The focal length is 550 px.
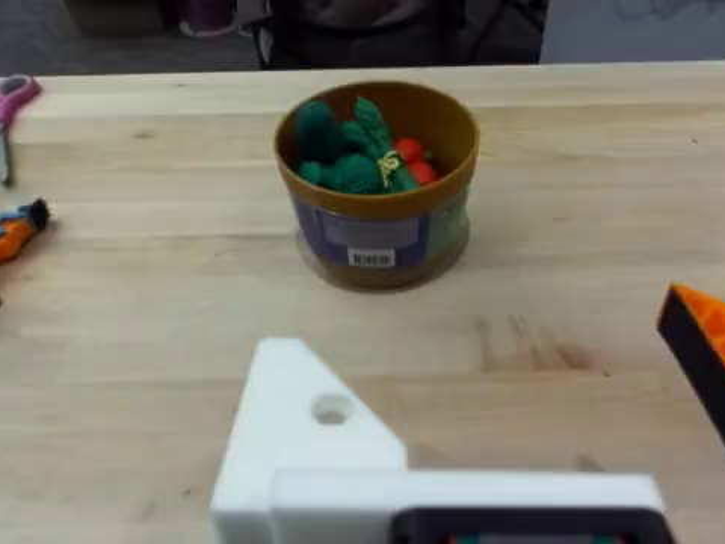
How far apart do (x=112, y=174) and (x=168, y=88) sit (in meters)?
0.154

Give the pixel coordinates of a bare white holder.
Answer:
(320,440)

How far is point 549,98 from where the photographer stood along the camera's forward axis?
57.1 centimetres

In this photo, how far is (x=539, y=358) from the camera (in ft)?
1.185

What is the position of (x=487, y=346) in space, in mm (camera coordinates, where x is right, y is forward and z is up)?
(86, 371, -51)

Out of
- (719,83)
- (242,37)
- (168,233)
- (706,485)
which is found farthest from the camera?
(242,37)

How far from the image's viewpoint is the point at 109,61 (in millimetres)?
2737

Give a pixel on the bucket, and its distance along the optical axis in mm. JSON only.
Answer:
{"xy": [379, 182], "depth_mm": 375}

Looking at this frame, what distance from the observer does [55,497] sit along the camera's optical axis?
1.076ft

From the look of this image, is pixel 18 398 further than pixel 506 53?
No

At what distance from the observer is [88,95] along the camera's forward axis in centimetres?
63.1

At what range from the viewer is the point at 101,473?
0.335 m

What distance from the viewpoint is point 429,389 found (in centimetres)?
35.3

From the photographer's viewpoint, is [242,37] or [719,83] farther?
[242,37]

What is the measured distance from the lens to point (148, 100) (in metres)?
0.617

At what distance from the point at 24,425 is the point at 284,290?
18.3 cm

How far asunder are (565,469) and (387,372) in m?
0.124

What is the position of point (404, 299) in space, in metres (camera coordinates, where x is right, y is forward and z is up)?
(0.031, 0.404, -0.021)

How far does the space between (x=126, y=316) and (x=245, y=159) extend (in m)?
0.193
